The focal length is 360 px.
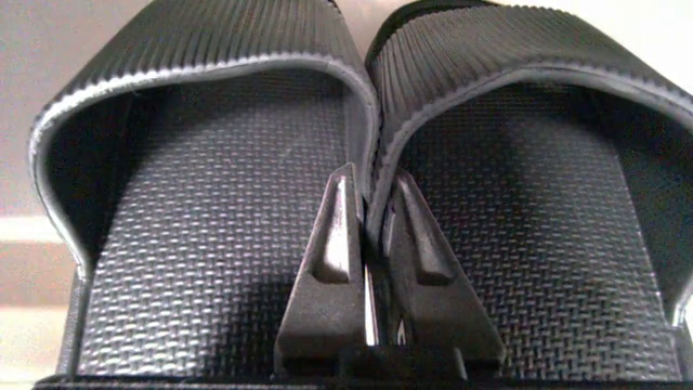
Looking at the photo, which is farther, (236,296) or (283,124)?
(283,124)

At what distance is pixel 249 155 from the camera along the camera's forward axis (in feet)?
0.628

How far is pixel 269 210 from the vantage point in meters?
0.171

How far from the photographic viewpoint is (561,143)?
0.204m

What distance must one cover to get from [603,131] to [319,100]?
16.7 centimetres

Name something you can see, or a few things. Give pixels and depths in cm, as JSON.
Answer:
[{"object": "black slippers", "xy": [217, 185], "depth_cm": 17.2}]

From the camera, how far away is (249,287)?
14.7 cm

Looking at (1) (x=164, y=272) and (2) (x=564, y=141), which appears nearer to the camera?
(1) (x=164, y=272)

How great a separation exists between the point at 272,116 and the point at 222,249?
0.263 feet

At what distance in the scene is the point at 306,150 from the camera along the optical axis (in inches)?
7.61

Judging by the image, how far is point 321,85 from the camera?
20.9 centimetres

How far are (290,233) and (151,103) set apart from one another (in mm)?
118

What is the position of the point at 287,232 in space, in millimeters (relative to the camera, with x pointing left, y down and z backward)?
(24, 17, -156)

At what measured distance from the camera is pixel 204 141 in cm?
19.5

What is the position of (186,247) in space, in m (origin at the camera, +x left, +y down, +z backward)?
(0.074, 0.026, -0.170)

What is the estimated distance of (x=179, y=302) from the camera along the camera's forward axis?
0.469 ft
